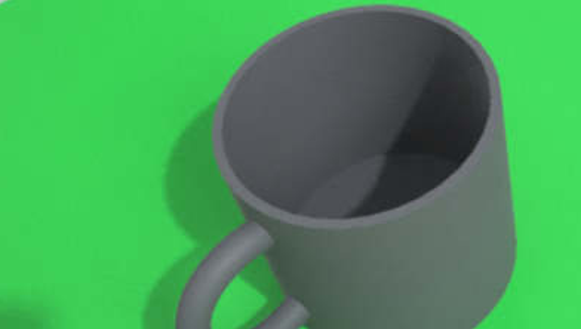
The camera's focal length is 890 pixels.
What distance separates the spot at pixel (378, 43) from the camera? Answer in a sentence.
Answer: That's 11.5 inches.
Is the spot at pixel (138, 282) more in the foreground than the spot at pixel (417, 21)? (Y/N)
Answer: N
If I'm looking through this camera, how far away is the mug at (356, 153)? Tell me briefly.
Answer: Looks like 13.2 inches.
Need to know if the spot at pixel (221, 147) is further from the camera than the spot at pixel (100, 82). (Y/N)
Answer: N
From where this photo was taken, how far away is the spot at pixel (114, 57)? Tell me briefly.
Answer: Roughly 16.4 inches.
what is distance of the spot at pixel (399, 62) to the camera
Answer in a sentence.
Answer: That's 11.7 inches.
